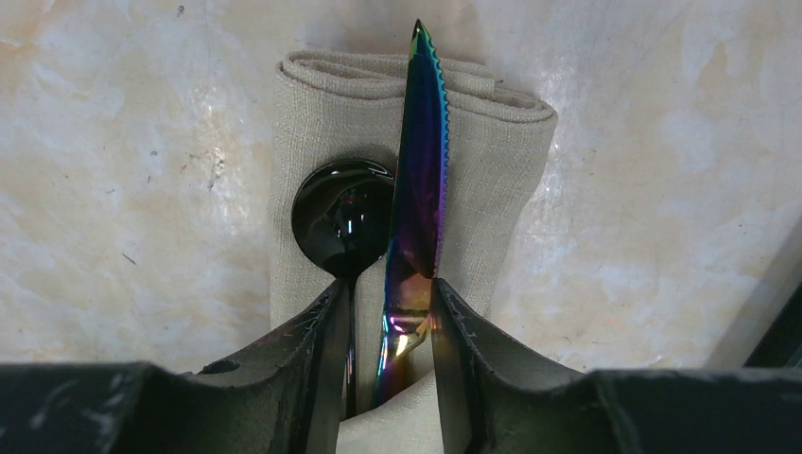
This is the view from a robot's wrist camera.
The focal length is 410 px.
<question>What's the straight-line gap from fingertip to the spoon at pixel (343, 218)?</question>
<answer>3.1 cm</answer>
